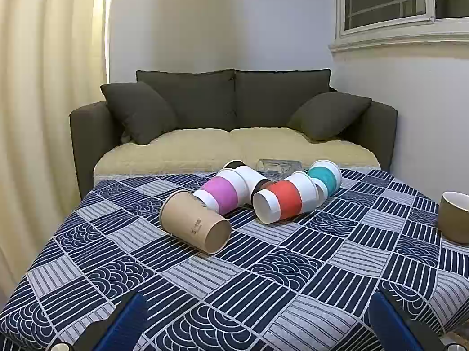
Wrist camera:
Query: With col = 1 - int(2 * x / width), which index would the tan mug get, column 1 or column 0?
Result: Column 0.
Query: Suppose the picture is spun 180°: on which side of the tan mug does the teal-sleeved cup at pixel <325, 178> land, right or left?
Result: Right.
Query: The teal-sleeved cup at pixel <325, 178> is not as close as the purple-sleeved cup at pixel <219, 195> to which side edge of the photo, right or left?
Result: Left.
